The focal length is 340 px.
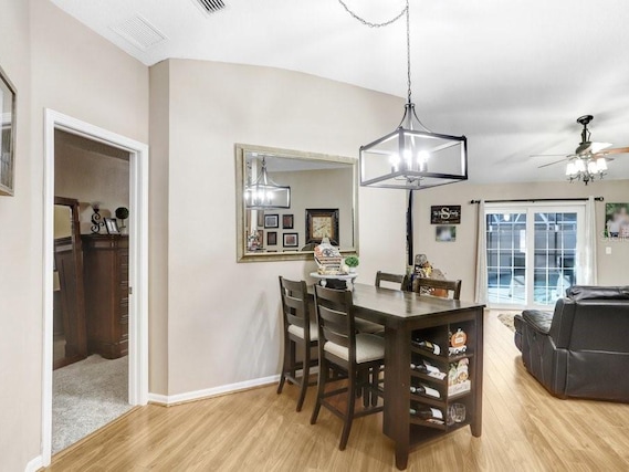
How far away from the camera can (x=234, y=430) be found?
88.9 inches

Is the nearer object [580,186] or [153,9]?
[153,9]

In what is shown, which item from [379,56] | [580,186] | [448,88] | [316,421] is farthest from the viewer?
[580,186]

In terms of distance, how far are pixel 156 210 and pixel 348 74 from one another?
2.01m

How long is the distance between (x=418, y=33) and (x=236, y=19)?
4.19ft

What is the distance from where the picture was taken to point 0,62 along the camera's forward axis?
1.50 metres

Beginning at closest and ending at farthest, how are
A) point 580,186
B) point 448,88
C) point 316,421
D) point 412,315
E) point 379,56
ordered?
1. point 412,315
2. point 316,421
3. point 379,56
4. point 448,88
5. point 580,186

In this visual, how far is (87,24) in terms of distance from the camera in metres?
2.20

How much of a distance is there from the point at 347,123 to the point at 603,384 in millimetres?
2944

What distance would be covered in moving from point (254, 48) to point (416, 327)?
7.60ft

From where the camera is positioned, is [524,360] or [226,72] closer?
[226,72]

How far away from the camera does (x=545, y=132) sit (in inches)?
177

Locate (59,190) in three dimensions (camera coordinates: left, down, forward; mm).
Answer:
(2662, -472, 3574)

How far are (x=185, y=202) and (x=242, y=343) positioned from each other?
1232 mm

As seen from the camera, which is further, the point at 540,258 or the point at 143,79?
the point at 540,258

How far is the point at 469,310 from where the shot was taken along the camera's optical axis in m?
2.06

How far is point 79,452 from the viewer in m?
2.04

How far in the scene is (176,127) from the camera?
2640 mm

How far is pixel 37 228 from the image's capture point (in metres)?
1.94

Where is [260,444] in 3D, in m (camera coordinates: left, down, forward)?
(0.33, 1.28, 2.10)

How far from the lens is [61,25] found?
2.06 meters

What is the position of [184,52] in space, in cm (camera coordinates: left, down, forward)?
(99, -139, 260)

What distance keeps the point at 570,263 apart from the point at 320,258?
560 centimetres
